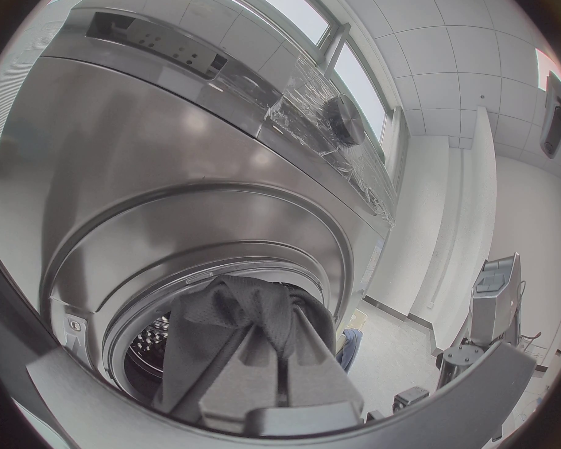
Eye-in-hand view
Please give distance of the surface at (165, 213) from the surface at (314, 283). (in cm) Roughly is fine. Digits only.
18
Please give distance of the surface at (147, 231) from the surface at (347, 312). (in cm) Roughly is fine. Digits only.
37
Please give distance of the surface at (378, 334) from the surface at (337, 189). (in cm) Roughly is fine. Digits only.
173
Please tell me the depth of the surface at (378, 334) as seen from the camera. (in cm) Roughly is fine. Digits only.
119
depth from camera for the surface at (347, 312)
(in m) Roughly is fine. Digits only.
0.31
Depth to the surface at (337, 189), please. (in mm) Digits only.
175
